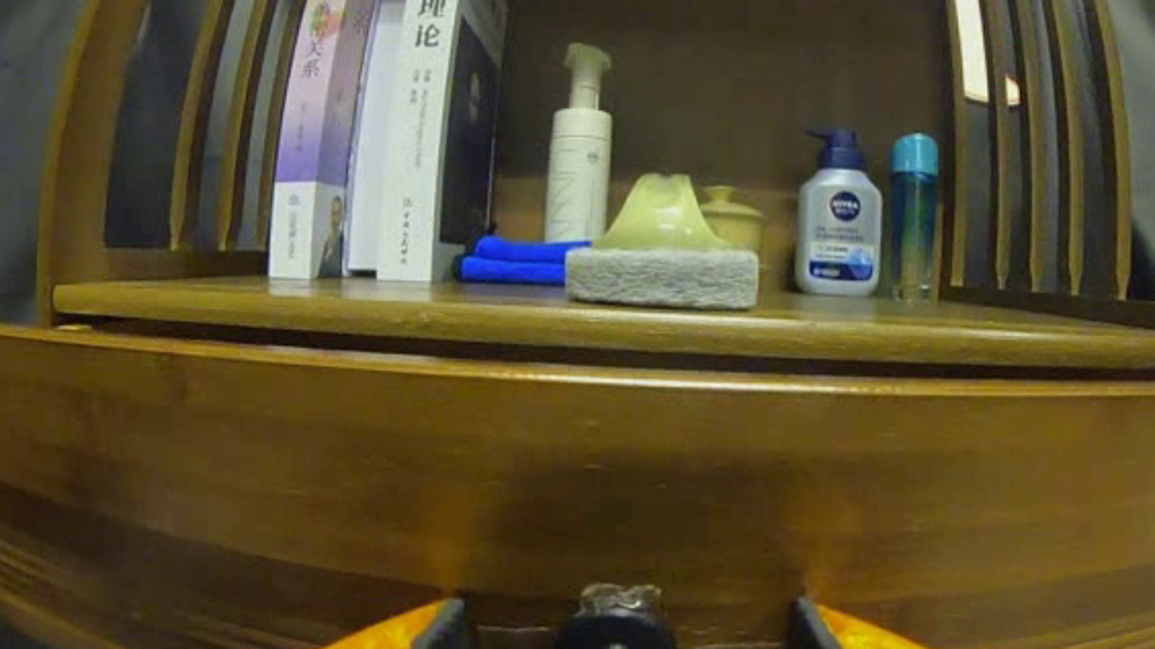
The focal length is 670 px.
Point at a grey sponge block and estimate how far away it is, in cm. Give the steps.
Location: (619, 275)
Edges: (565, 276), (756, 279)
Size in pixels = √((756 − 565)² + (279 − 276)²) = 191 px
True size ≈ 6.5 cm
Depth = focal length × true size / size in pixels = 670 × 6.5 / 191 = 22.8 cm
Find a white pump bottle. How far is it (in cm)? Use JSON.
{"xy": [582, 125], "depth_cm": 43.9}
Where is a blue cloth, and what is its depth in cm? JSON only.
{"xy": [500, 248], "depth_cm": 38.9}
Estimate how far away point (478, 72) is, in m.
0.426
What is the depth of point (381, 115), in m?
0.374
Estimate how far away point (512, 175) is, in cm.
53.8
